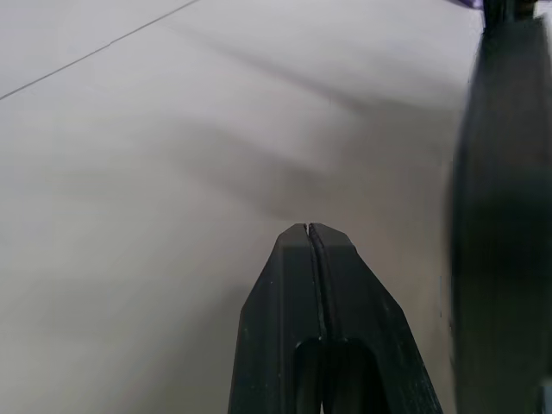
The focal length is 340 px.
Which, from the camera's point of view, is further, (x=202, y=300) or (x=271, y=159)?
(x=271, y=159)

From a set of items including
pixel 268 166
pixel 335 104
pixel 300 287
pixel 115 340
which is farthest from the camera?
pixel 335 104

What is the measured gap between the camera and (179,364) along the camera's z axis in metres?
0.090

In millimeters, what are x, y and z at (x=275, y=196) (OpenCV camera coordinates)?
(0, -6, 134)

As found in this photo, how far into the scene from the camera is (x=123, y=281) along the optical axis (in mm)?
102

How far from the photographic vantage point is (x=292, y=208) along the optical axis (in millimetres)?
132

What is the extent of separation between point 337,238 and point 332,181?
2.77 inches

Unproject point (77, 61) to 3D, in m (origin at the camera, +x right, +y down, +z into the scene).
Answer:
(-0.097, -0.073, 0.164)

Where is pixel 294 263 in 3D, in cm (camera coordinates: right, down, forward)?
(0.4, 1.1, 7.0)

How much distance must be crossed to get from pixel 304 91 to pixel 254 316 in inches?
6.01

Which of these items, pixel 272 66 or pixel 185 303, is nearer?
pixel 185 303

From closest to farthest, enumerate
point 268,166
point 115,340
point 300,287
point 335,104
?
point 300,287, point 115,340, point 268,166, point 335,104

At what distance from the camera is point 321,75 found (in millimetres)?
202

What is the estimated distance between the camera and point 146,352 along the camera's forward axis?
0.091m

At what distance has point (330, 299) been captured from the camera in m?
0.063

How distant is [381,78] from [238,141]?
0.388ft

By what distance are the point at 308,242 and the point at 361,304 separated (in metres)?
0.019

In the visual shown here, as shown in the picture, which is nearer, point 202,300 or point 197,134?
point 202,300

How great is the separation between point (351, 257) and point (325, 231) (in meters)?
0.012

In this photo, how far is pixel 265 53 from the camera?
0.671ft

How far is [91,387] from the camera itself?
0.084m

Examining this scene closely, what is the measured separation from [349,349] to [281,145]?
111 mm

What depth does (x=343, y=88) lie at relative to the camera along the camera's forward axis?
0.650 ft
